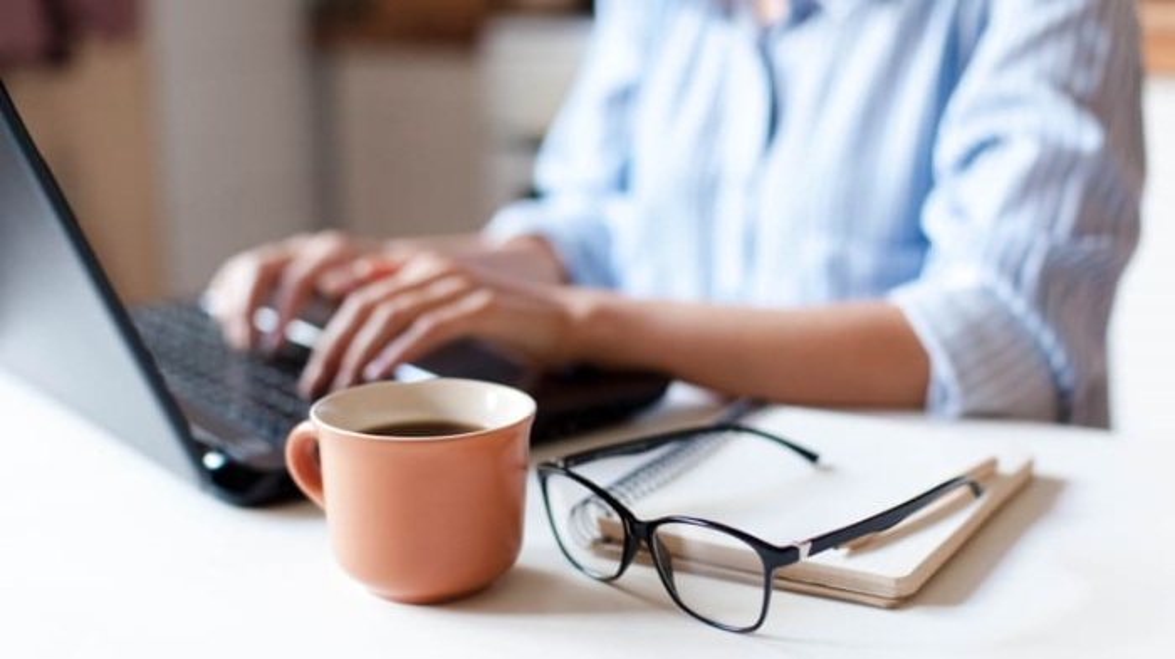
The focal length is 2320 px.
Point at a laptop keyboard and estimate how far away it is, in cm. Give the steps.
Location: (222, 373)
Edges: (133, 311), (296, 423)
Size in pixels = √((296 − 133)² + (423 − 311)²) = 198 px
Actual size ≈ 10.1 cm
Distance from the camera = focal length × actual size / size in pixels = 2320 × 10.1 / 198 = 118.3 cm
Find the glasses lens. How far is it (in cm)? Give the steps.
Location: (709, 581)
Edges: (657, 527), (762, 614)
Size in pixels = √((762 − 657)² + (614 − 527)²) = 136 px
Actual size ≈ 5.5 cm
Distance from the camera = focal length × actual size / size in pixels = 2320 × 5.5 / 136 = 93.8 cm
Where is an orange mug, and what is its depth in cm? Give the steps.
Location: (418, 482)
Edges: (291, 435), (522, 522)
Size in pixels = √((522 − 291)² + (522 − 435)²) = 247 px
Actual size ≈ 9.6 cm
Distance from the camera = focal length × actual size / size in pixels = 2320 × 9.6 / 247 = 90.2 cm
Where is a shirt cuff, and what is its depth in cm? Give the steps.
Location: (977, 354)
Edges: (905, 285), (1051, 421)
Size in pixels = √((1051 − 905)² + (421 − 285)²) = 200 px
Actual size ≈ 10.2 cm
Distance from the camera = focal length × actual size / size in pixels = 2320 × 10.2 / 200 = 118.3 cm
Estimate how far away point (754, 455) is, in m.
1.04
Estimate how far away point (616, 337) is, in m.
1.19
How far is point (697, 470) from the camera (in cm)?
101.9
